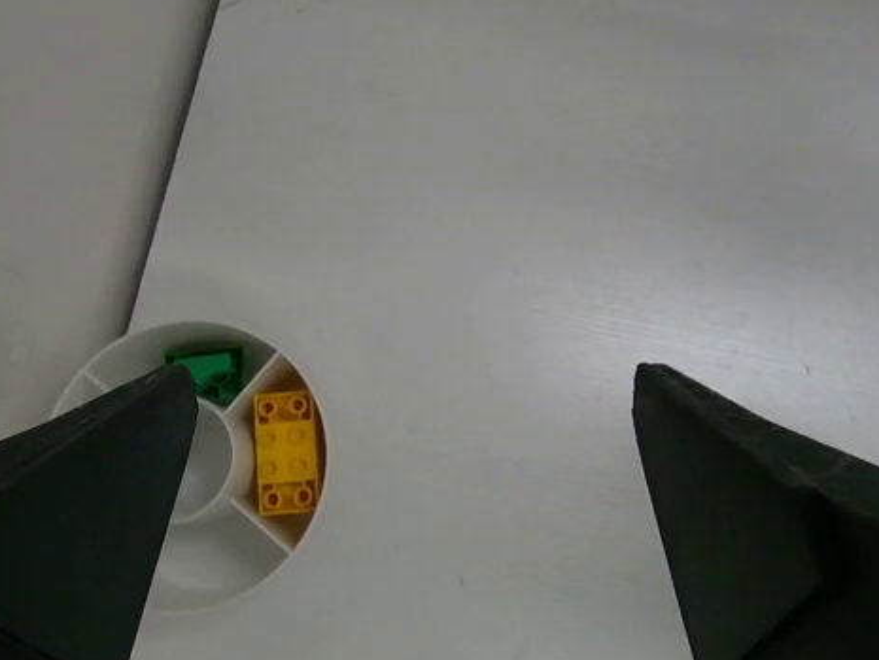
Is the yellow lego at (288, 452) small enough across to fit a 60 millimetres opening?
yes

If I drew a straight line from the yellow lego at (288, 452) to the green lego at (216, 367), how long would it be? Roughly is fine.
68 millimetres

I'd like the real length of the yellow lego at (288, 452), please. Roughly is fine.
64 millimetres

